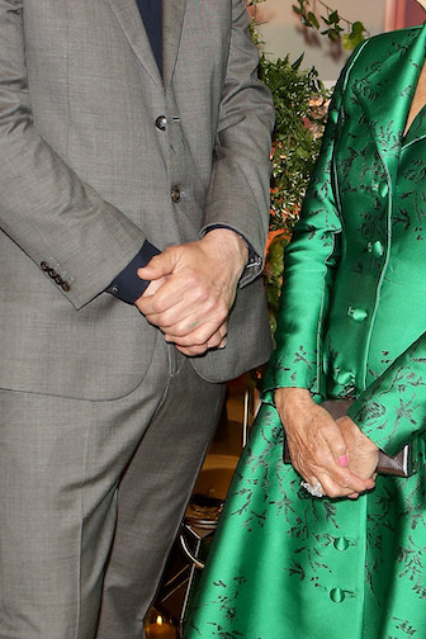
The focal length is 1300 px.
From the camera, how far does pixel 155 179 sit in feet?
5.94

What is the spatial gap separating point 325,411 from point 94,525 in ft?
1.27

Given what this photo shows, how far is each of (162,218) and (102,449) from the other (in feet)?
1.08

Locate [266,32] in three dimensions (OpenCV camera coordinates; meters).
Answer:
(0.14, -0.75, 3.44)

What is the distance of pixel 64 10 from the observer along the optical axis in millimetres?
1738

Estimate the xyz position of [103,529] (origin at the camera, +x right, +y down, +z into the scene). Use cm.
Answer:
(-16, 30, 186)

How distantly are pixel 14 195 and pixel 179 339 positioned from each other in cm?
30

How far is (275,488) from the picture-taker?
2018mm

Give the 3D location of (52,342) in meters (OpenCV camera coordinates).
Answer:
(-0.21, 0.03, 1.75)

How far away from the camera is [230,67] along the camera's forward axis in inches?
80.3

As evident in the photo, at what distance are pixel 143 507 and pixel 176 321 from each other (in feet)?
1.30

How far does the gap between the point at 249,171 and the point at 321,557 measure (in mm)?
600

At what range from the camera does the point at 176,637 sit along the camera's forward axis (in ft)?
8.18

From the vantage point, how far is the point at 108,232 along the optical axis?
1721mm

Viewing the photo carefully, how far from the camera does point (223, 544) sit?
203 centimetres

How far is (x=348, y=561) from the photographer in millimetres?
1987

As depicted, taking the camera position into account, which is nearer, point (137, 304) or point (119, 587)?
point (137, 304)

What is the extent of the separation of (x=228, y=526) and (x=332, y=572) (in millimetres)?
178

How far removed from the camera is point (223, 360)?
1932mm
